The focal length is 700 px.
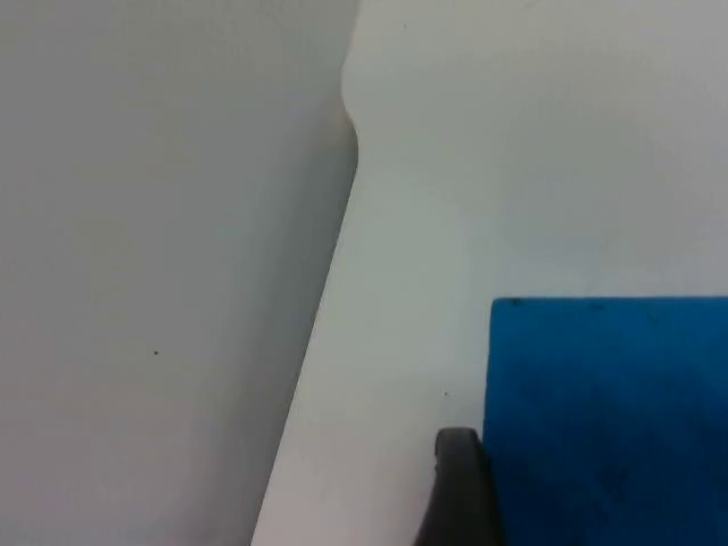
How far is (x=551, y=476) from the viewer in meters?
0.110

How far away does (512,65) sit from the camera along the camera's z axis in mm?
369

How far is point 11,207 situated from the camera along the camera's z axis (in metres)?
0.278

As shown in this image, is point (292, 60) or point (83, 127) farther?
point (292, 60)

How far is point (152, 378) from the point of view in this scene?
13.91 inches

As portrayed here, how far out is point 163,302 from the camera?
351 millimetres

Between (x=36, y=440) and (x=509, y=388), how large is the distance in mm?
255

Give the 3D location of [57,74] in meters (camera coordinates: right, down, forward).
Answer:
(-0.125, -0.086, 0.285)

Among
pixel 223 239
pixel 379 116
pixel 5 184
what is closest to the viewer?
pixel 5 184

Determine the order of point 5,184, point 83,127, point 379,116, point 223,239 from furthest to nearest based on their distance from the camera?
point 379,116 → point 223,239 → point 83,127 → point 5,184

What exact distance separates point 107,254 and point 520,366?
0.249 m

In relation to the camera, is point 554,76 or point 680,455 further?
point 554,76

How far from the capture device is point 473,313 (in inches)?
13.76

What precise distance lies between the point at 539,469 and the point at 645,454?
1.6 centimetres

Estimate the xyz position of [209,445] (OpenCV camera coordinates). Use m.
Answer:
(-0.090, 0.090, 0.397)

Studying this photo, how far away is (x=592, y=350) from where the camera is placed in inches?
4.44

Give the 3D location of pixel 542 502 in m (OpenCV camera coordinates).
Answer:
(0.027, 0.033, 0.109)

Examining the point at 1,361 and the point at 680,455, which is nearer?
the point at 680,455

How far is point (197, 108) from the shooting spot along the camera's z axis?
349 millimetres

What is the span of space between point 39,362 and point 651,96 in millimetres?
299

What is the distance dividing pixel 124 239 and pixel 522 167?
0.197 metres

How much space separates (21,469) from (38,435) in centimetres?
1.5

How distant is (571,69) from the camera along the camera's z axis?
352 millimetres
